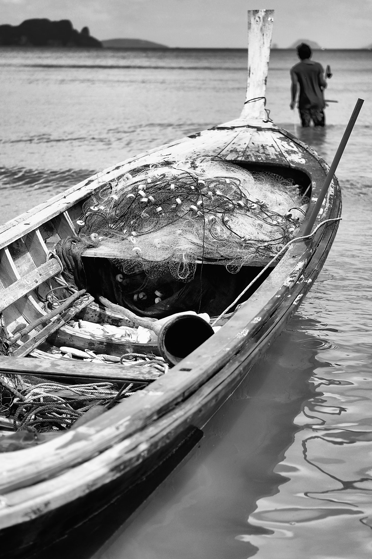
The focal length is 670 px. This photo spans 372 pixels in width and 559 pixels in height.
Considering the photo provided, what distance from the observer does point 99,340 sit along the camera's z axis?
15.3ft

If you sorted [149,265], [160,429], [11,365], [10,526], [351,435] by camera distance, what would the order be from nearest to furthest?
[10,526], [160,429], [11,365], [351,435], [149,265]

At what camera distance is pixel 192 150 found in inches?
269

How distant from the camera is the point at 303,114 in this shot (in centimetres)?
1557

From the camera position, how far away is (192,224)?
5.37 metres

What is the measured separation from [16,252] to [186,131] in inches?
667

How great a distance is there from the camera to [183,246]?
16.8 feet

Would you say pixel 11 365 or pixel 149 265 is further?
pixel 149 265

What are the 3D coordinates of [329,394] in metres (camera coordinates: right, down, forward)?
(1.01, 0.81, 4.69)

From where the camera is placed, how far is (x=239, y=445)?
161 inches

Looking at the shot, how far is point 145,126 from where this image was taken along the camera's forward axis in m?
22.6

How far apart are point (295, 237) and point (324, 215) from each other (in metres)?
0.64

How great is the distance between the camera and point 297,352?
17.6 ft

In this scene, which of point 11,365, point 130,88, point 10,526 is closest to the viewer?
point 10,526

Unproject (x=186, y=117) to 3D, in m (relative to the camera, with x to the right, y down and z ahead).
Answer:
(0.03, -6.24, 25.51)

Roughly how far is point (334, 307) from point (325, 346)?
97 cm

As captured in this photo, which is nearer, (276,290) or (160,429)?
(160,429)

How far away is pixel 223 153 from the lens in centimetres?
702

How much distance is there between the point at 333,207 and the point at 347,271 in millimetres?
1437

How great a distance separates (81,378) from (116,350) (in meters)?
1.10

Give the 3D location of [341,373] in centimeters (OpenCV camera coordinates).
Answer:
(116, 70, 498)

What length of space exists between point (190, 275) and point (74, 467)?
321cm

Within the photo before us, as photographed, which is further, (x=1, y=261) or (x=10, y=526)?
(x=1, y=261)
